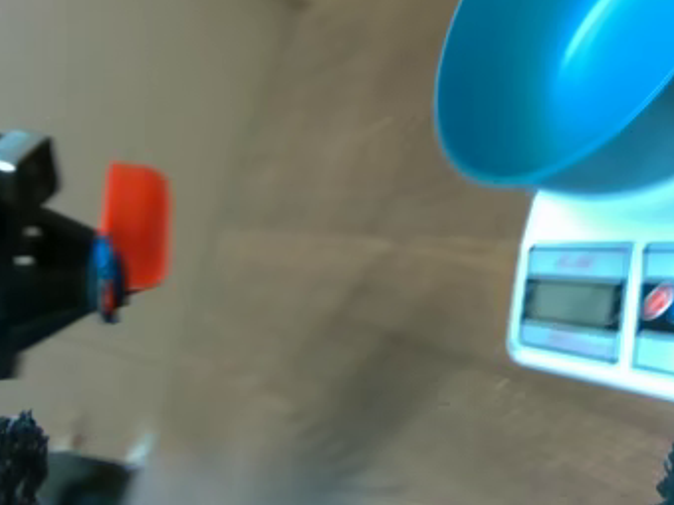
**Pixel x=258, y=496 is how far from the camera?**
58.9 centimetres

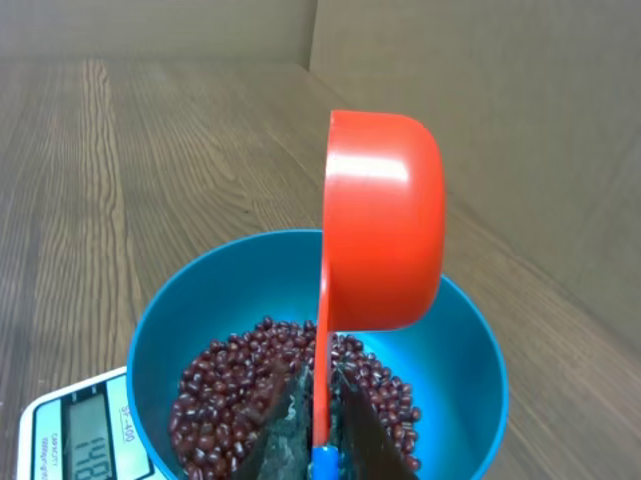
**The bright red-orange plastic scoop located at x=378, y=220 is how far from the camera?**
9.3 centimetres

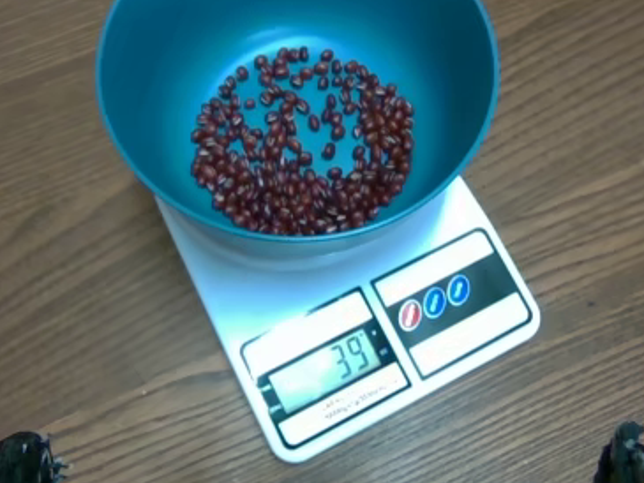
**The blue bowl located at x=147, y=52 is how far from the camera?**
27.0 centimetres

